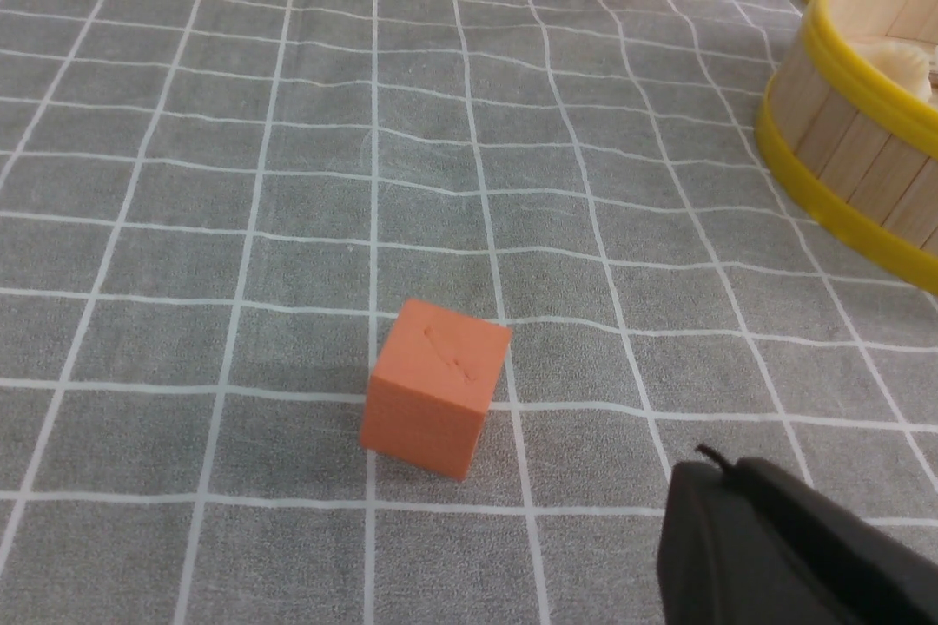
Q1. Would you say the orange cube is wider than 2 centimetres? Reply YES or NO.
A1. YES.

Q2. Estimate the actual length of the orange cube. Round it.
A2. 5 centimetres.

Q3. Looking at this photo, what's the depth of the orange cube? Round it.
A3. 22 centimetres.

